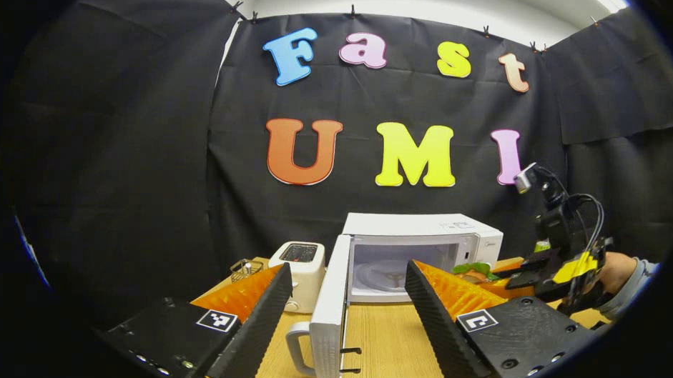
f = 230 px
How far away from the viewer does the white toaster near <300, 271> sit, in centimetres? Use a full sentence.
The range from the camera to the white toaster near <300, 271> is 46.9 cm.
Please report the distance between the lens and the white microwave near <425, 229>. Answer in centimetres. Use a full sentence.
Relative to the camera, the white microwave near <425, 229> sits at a depth of 52.9 cm.
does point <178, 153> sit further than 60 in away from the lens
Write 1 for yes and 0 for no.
0
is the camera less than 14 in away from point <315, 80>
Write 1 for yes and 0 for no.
0
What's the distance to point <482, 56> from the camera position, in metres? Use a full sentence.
Looking through the camera, point <482, 56> is about 0.800 m away.
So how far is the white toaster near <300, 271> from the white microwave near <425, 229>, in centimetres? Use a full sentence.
The actual distance between the white toaster near <300, 271> and the white microwave near <425, 229> is close to 31.8 cm.
